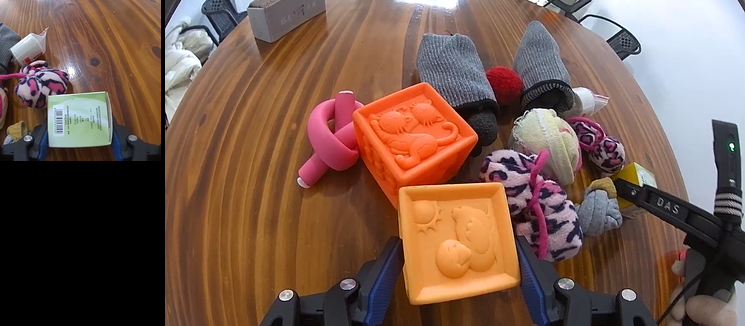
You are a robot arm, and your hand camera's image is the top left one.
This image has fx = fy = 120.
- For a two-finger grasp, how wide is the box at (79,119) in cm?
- ~5.1 centimetres
